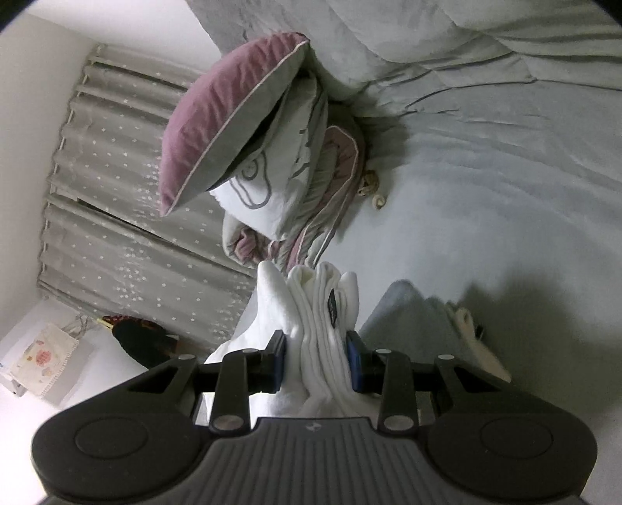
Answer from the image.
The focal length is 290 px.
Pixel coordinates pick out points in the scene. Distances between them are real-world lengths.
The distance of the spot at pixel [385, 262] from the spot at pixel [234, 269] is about 7.1 feet.
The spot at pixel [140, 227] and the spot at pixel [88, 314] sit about 4.3 feet from each other.
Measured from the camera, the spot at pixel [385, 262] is 1.5 feet away.
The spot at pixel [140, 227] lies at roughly 7.2 feet from the camera.
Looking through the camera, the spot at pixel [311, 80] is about 1.7 feet away.
